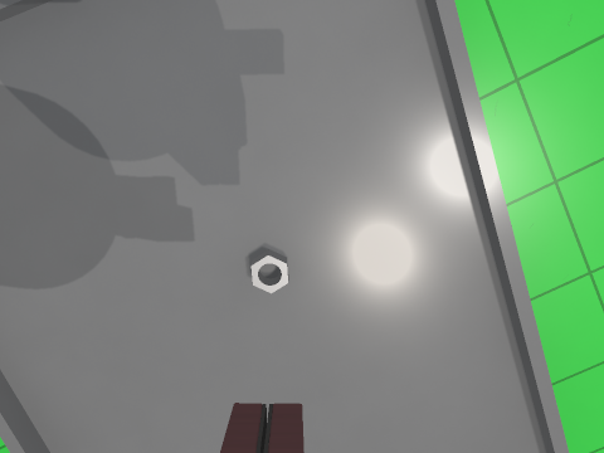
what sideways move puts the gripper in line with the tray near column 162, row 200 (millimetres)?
left 56mm

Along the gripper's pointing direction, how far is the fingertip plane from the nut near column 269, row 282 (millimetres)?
111mm

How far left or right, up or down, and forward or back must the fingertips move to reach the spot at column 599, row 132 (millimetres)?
right 137mm, then up 51mm, then forward 127mm

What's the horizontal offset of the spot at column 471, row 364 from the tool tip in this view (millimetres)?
right 90mm

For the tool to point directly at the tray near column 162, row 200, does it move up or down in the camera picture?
up

